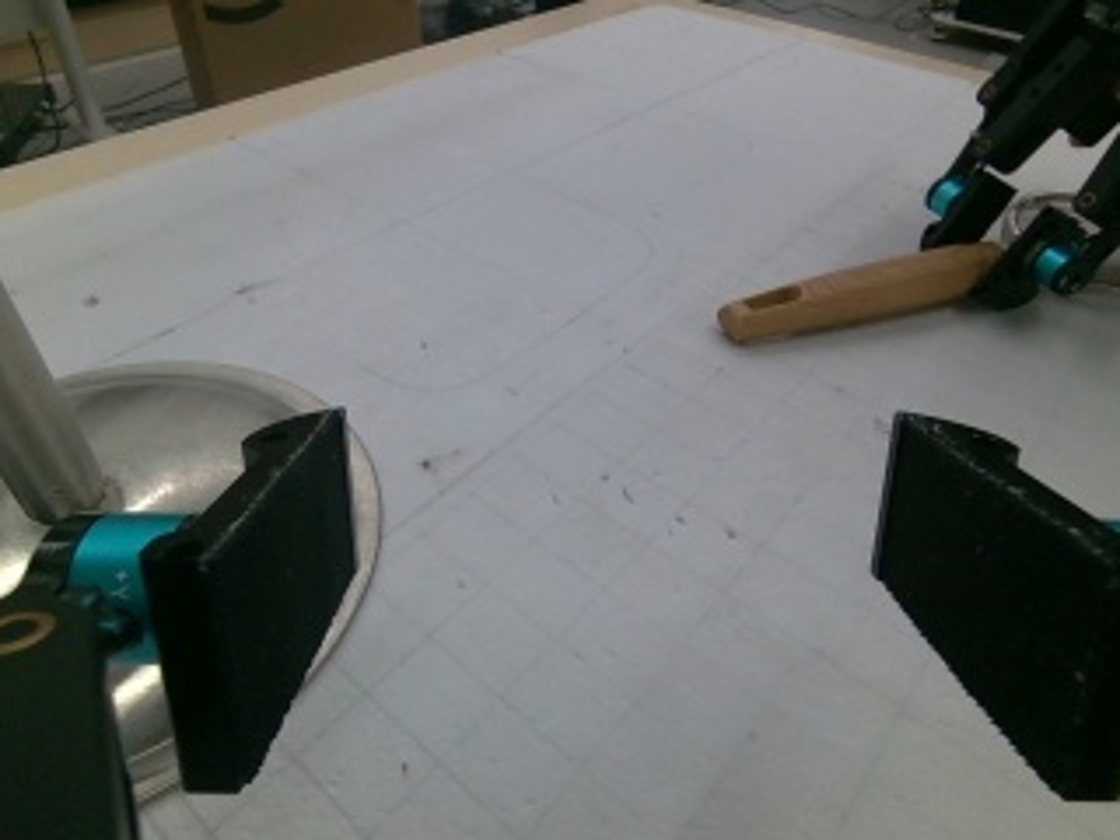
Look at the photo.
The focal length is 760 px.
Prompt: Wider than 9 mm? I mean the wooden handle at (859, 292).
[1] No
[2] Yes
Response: 2

